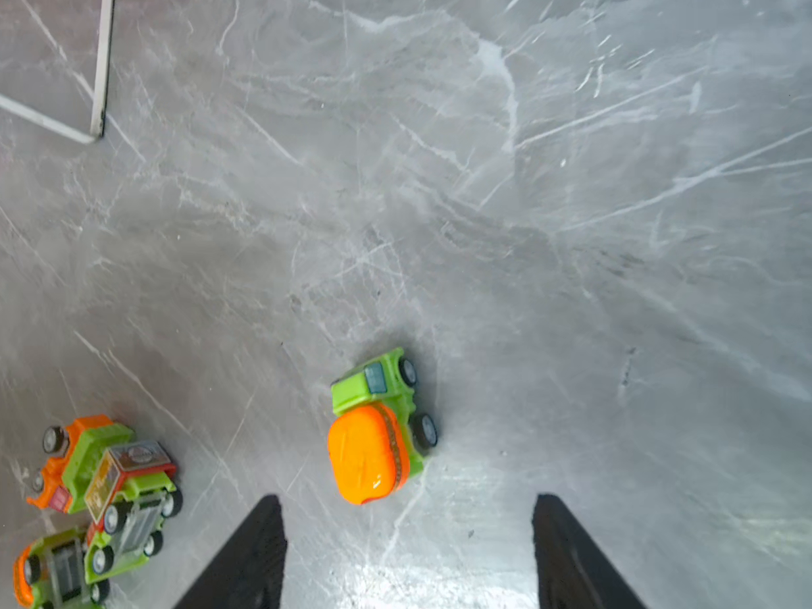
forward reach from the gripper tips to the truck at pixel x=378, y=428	0.054 meters
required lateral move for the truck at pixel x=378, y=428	Left
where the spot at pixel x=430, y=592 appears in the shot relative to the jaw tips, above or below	Below
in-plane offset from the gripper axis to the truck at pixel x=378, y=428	0.012 meters left / 0.030 meters down
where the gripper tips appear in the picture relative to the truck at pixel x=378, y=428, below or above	Below
